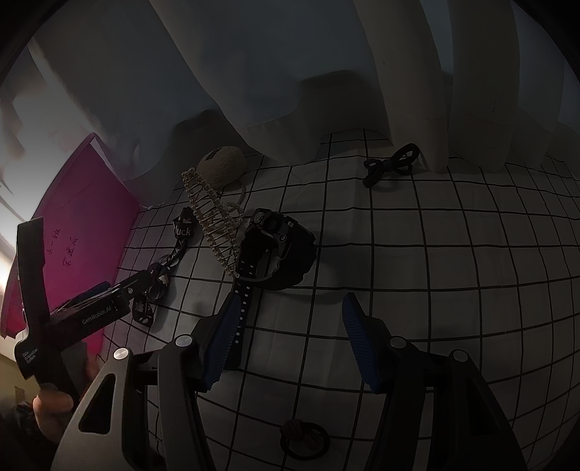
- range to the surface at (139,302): 213 millimetres
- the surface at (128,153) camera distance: 253 millimetres
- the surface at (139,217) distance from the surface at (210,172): 204 millimetres
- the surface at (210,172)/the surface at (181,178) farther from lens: the surface at (181,178)
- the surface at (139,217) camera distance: 347 millimetres
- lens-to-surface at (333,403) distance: 128 millimetres
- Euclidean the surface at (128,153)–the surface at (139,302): 221 millimetres
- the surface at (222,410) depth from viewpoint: 146 millimetres
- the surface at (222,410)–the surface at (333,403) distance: 93 millimetres
